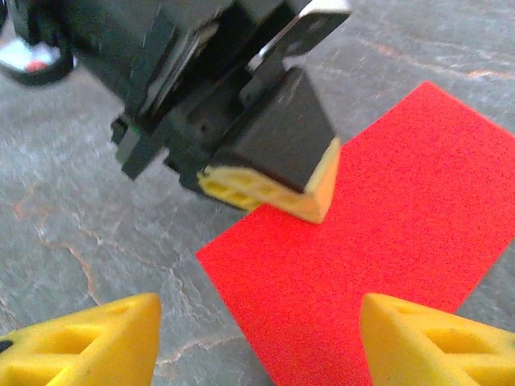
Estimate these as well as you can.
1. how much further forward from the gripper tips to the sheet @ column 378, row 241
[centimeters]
6.1cm.
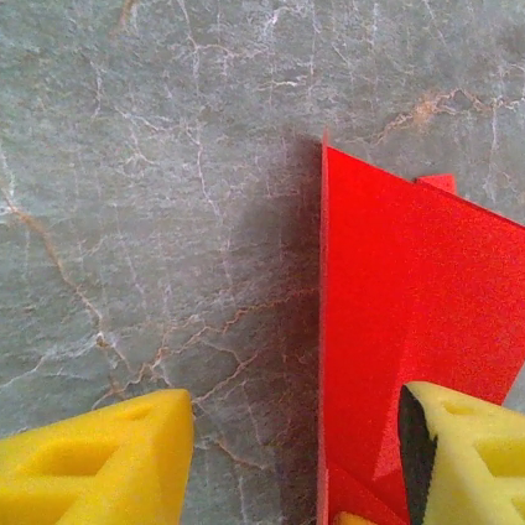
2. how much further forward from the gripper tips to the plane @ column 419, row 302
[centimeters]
7.4cm.
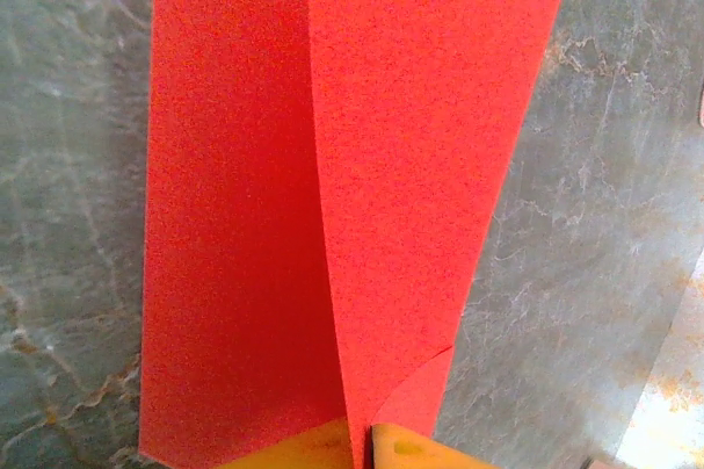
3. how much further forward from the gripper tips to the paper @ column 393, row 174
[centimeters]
2.8cm.
